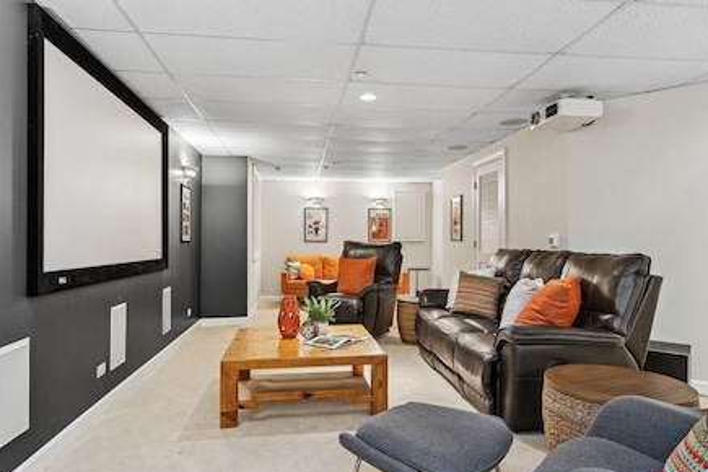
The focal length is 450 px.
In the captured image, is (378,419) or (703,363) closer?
(378,419)

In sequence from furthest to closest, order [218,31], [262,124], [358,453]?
1. [262,124]
2. [218,31]
3. [358,453]

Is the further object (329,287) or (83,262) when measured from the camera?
(329,287)

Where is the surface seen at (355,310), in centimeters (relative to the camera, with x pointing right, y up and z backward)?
(1, -83, -502)

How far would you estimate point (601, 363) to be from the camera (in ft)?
8.95

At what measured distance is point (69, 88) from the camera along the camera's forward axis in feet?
8.28

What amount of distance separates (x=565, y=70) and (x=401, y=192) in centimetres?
602

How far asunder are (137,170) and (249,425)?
7.11 ft

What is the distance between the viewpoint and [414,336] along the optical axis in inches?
199

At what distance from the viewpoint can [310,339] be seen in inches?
126

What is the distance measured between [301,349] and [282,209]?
615 cm

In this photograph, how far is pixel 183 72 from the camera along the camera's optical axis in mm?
3164

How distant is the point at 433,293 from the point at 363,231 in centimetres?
441

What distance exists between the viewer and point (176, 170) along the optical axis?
15.9 ft

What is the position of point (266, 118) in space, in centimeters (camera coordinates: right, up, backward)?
(-84, 111, -430)

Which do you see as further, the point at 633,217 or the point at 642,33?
the point at 633,217

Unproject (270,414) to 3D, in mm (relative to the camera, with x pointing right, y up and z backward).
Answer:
(-565, -1209, -3049)

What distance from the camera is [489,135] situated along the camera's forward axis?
5.11 metres

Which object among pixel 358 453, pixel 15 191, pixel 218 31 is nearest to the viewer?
pixel 358 453

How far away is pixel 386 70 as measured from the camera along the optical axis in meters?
3.15

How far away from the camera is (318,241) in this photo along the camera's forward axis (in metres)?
9.00

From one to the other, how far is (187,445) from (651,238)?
3.76 metres

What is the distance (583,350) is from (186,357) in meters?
3.55
